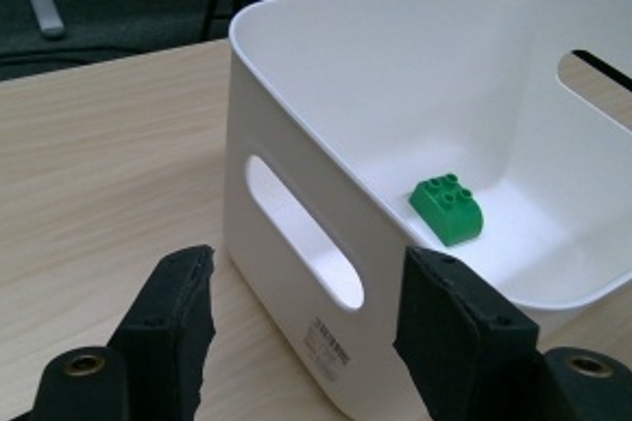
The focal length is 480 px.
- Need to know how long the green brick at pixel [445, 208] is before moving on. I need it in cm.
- about 5.5 cm
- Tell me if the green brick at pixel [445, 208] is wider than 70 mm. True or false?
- false
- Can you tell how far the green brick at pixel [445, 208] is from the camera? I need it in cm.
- about 33.6 cm
